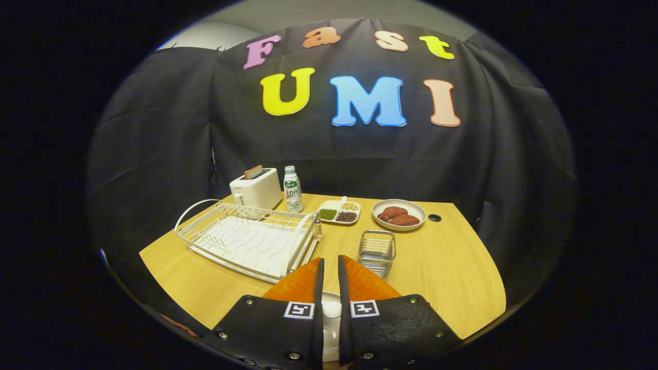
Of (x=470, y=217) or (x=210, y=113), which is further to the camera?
(x=210, y=113)

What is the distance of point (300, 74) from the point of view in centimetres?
64.0

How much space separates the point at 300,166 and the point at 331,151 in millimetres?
185

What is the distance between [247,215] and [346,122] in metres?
0.614

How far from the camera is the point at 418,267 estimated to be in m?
0.326

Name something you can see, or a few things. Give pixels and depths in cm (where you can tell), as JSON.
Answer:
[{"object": "white dish rack", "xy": [252, 239], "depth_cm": 44.8}, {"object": "orange plate", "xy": [368, 282]}, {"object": "wooden tabletop", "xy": [452, 272], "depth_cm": 28.5}, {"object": "white spoon", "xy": [330, 314]}, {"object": "small bottle", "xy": [293, 188], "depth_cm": 58.7}, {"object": "small wire basket", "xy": [377, 252]}]

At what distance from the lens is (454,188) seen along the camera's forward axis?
2.387ft

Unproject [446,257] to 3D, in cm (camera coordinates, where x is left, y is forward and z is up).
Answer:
(-29.7, 34.0, -19.9)

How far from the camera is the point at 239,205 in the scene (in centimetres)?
52.1

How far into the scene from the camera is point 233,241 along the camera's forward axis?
43.0 centimetres

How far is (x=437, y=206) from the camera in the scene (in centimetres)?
62.4

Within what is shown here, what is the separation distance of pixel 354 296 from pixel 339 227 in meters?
0.453

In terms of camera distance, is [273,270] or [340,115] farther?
[340,115]

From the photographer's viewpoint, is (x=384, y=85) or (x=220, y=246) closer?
(x=220, y=246)

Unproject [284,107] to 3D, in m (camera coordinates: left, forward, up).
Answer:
(0.250, 0.727, 0.487)

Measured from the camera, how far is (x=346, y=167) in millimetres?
799

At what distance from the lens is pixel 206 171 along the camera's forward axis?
0.860 m

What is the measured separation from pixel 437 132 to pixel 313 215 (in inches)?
27.60
